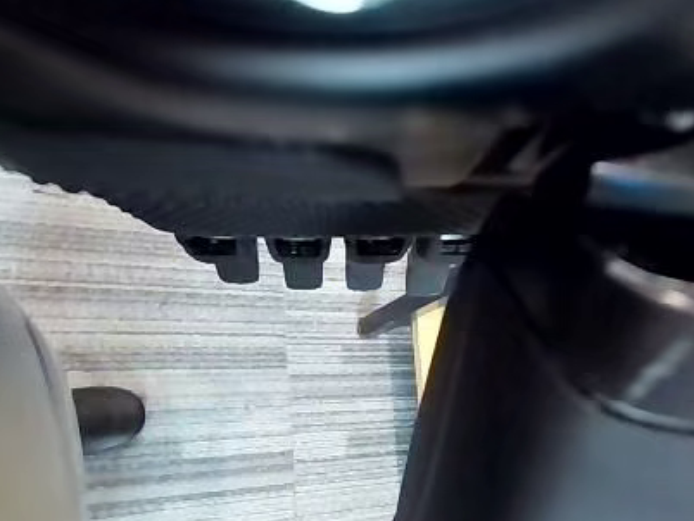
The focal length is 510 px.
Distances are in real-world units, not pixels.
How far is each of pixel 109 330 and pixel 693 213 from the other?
22.43 inches

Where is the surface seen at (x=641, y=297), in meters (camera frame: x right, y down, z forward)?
(0.022, 0.003, 0.039)

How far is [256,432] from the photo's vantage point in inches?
22.18

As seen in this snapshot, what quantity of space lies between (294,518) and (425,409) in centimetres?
56.8

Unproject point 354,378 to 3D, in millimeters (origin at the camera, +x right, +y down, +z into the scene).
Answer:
(9, 149, 627)

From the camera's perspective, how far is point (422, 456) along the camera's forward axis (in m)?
0.059

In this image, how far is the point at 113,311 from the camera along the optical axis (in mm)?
542

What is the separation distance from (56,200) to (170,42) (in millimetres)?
580

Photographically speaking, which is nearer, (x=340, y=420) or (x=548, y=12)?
(x=548, y=12)

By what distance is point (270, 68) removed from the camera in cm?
4.8

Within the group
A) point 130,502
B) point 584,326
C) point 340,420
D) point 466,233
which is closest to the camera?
point 584,326

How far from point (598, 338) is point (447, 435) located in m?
0.019

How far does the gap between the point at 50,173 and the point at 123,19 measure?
0.078 ft

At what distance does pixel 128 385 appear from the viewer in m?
0.528

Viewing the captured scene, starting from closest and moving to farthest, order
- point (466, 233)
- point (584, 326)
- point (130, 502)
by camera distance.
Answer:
point (584, 326) → point (466, 233) → point (130, 502)

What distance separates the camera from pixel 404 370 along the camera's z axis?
657 millimetres

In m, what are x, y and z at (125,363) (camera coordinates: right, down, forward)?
(-0.235, 0.109, 0.532)

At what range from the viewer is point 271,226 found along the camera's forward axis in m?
0.075

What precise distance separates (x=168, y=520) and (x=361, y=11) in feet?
1.890

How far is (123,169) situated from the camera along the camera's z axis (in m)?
0.060

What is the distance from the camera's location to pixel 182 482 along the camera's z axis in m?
0.519

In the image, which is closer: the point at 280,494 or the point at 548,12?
the point at 548,12

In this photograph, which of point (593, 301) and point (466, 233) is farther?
point (466, 233)
